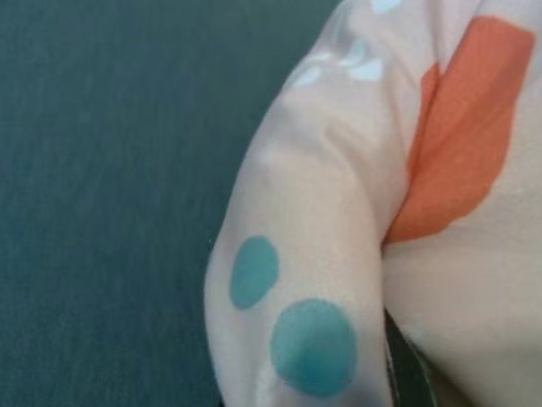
For the spot at pixel <160, 203> versus the spot at pixel <41, 340>, the deeper object is the spot at pixel <160, 203>.
For the spot at pixel <136, 293> versus the spot at pixel <456, 23>, the deeper object is the spot at pixel <136, 293>.
Looking through the camera, the spot at pixel <270, 215> is about 7.1 centimetres away.
The estimated depth of the spot at pixel <359, 372> from the camera is 6.1 centimetres.
In camera coordinates, the spot at pixel <297, 296> has a depth of 6.3 centimetres.
The distance separating the spot at pixel <160, 203> and the spot at pixel <456, 23> is roughly 13.4 centimetres.
